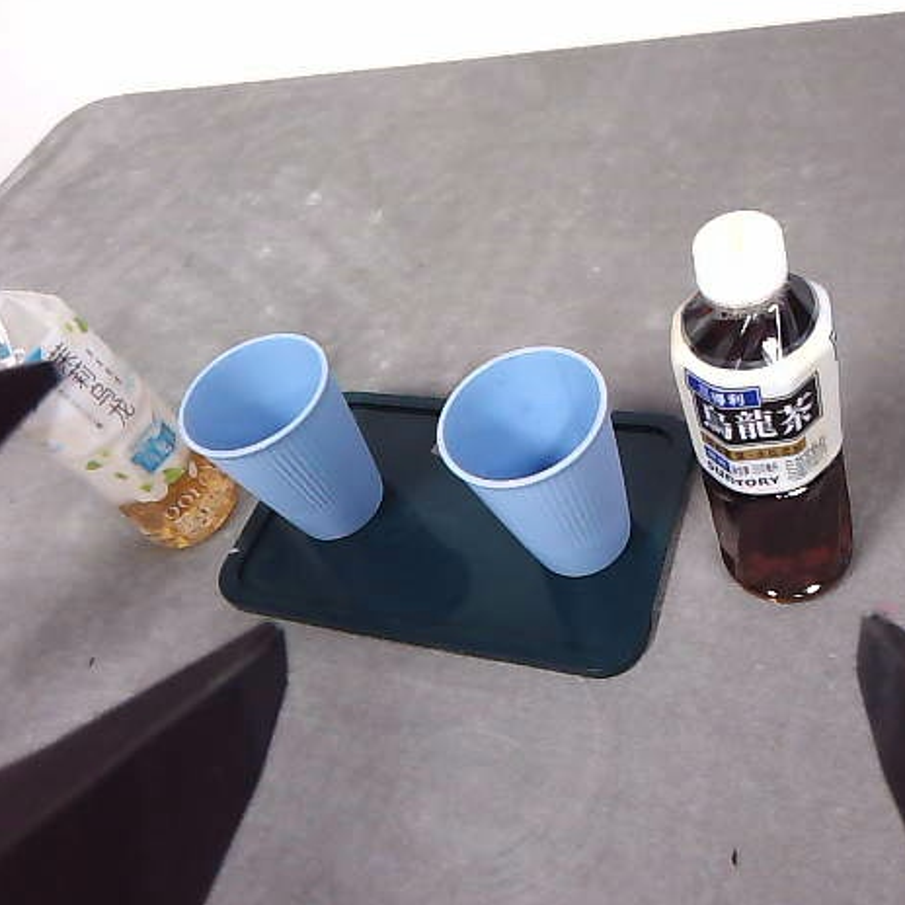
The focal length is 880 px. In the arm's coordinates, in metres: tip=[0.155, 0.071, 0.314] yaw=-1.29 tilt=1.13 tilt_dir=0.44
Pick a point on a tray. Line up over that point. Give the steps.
Tray: at (439, 582)
Going straight down, the gripper lands: below the image
Offset right in the image ≈ -0.166 m
Offset up in the image ≈ 0.205 m
Image right, in the arm's axes = (cos(yaw), sin(yaw)) = (cos(-1.29), sin(-1.29)) = (0.277, -0.961)
Image up, in the arm's axes = (-sin(yaw), cos(yaw)) = (0.961, 0.277)
Move = offset right × image right + offset up × image up = -0.166 × (0.277, -0.961) + 0.205 × (0.961, 0.277) = (0.151, 0.216) m
Target = tip + move = (0.155, 0.071) + (0.151, 0.216) = (0.306, 0.287) m
Length of the move = √(0.151² + 0.216²) = 0.264 m
Lined up before moving (within 0.02 m)? 0.264 ≥ 0.02, so no
